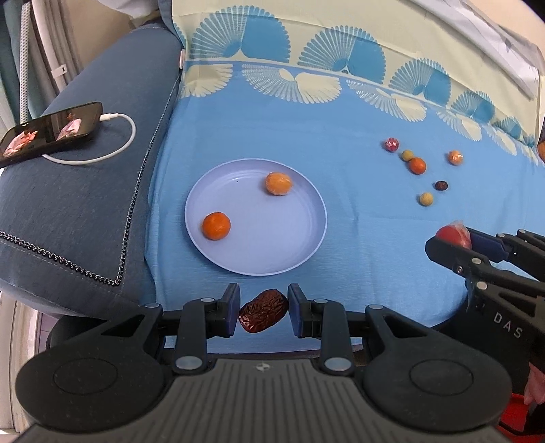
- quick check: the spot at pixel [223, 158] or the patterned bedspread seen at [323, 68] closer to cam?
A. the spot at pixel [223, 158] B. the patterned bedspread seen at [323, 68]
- A
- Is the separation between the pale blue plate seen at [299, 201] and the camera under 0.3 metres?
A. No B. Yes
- A
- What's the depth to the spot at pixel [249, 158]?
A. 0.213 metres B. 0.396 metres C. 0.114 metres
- B
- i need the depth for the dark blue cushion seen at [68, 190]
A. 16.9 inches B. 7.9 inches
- B
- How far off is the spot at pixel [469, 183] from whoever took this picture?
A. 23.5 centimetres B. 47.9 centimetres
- B
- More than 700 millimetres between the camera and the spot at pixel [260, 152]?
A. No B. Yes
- A
